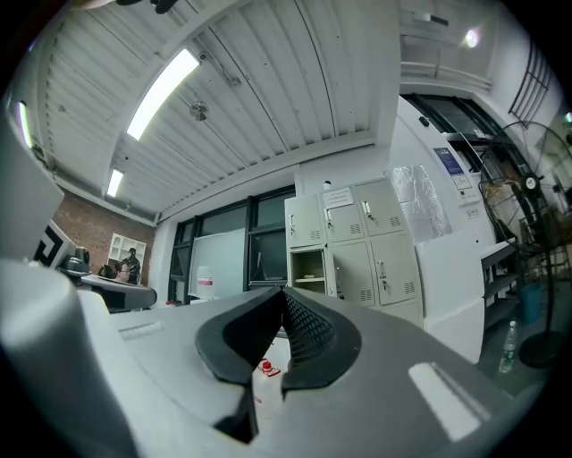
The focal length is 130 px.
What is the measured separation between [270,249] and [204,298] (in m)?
1.157

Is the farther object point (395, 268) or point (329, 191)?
point (329, 191)

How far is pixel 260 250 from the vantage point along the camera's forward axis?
6.912ft

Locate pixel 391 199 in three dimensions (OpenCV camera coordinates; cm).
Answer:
(78.1, -20.2, 84.5)

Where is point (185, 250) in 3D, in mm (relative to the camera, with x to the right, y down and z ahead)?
(-2411, 567, 2768)

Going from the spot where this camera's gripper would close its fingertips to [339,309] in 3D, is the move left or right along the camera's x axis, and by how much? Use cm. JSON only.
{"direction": "right", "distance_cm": 3.8}

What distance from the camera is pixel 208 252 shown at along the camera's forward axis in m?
2.444

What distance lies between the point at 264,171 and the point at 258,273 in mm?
1573

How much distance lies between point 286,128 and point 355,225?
1.495m

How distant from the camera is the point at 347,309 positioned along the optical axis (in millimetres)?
67

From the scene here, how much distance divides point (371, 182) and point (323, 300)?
1.142m

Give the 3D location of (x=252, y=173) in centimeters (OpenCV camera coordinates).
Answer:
(-54.7, -85.6, 205.8)

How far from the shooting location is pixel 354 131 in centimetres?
153.3

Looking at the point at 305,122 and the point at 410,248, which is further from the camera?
the point at 305,122

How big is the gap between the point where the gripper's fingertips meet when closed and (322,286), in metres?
1.273

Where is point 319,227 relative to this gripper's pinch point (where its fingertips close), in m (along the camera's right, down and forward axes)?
(0.254, -0.043, 0.890)

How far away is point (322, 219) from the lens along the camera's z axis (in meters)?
1.007

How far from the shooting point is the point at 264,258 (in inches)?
80.49

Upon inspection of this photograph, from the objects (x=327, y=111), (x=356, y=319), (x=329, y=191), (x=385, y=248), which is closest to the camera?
(x=356, y=319)

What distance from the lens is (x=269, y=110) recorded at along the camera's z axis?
1289 millimetres

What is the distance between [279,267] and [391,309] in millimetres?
1486

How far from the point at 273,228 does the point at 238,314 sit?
1.915 metres

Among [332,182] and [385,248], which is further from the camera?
[332,182]

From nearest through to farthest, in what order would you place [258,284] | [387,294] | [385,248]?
1. [387,294]
2. [385,248]
3. [258,284]

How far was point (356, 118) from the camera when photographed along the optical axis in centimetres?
134.7

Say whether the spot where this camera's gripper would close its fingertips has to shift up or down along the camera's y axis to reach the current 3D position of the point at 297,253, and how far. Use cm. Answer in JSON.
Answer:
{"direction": "down", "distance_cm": 18.4}

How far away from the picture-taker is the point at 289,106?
1258 millimetres
